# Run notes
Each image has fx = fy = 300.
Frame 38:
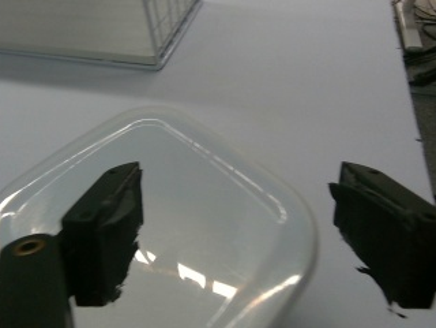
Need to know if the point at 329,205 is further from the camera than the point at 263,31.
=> Nope.
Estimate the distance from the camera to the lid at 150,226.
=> 19.8 cm.
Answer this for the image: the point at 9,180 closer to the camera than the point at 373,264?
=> Nope.
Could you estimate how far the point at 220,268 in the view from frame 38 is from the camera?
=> 17.9 cm.
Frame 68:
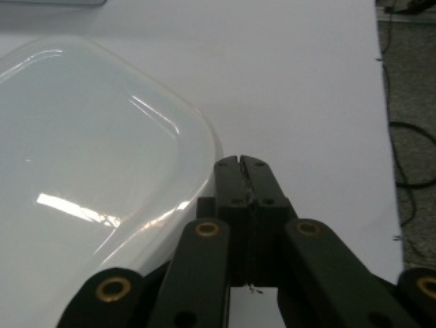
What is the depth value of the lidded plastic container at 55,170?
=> 18.9 cm.
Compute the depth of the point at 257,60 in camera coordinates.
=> 22.1 cm.
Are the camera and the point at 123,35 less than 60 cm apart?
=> Yep.
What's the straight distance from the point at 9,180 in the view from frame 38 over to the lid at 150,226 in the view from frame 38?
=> 12.4 cm.
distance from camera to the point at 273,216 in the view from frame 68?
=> 7.8 cm.
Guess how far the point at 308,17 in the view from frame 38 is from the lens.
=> 34.3 cm.
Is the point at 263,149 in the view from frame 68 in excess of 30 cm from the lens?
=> Nope.
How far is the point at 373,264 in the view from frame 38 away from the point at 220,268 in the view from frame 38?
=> 11.2 cm.
